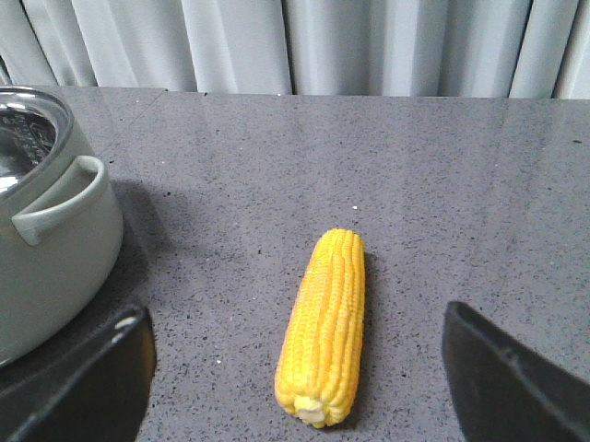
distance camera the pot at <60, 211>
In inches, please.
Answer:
11.3
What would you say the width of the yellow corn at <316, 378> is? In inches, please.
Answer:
1.9
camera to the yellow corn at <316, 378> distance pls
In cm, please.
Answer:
26.5
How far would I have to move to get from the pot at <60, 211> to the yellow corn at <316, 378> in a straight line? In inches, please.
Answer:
7.5
